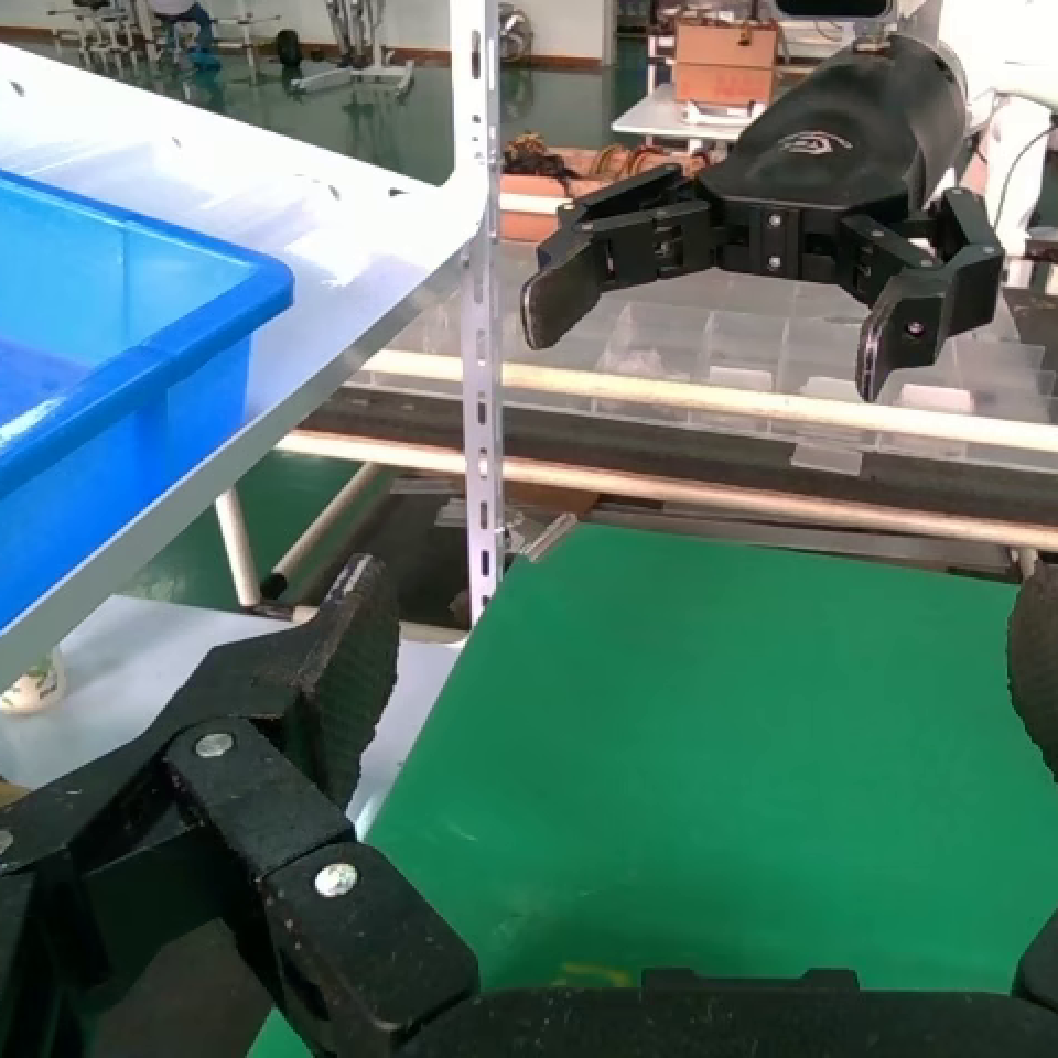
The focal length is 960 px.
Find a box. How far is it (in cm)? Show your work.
Location: (721, 54)
Opposite edges: (675, 62), (774, 65)
Size in the image = sqrt((774 - 675)^2 + (65 - 62)^2) = 99 px
Real size: about 27.0 cm
Distance = focal length * real size / size in the image = 960 * 27.0 / 99 = 261.8 cm
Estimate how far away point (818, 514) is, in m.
0.998
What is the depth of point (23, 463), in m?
0.255
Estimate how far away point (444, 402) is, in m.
1.080
